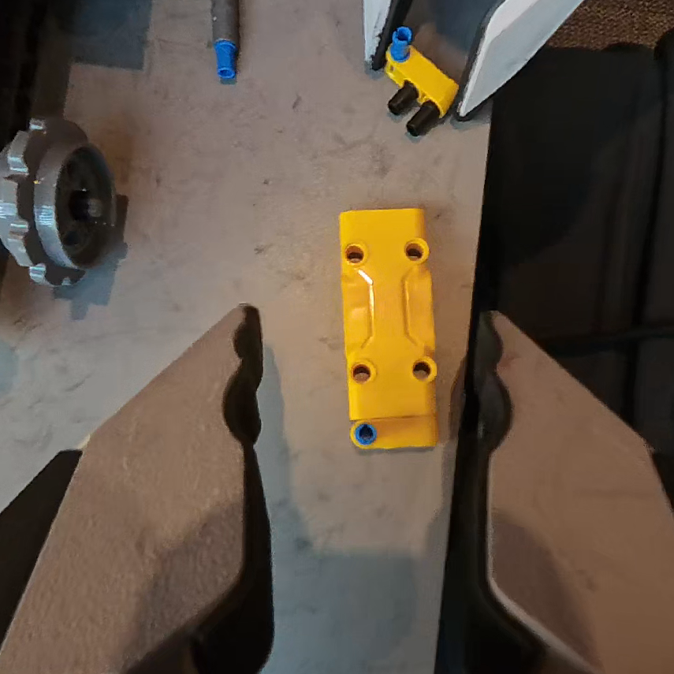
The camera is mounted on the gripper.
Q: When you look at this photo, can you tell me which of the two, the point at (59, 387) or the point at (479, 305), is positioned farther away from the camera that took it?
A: The point at (479, 305).
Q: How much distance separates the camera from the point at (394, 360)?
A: About 167 millimeters.
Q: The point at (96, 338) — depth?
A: About 178 millimeters.
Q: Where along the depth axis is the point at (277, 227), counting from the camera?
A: About 182 millimeters.
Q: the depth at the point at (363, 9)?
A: About 179 millimeters.
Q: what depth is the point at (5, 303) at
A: About 180 millimeters.
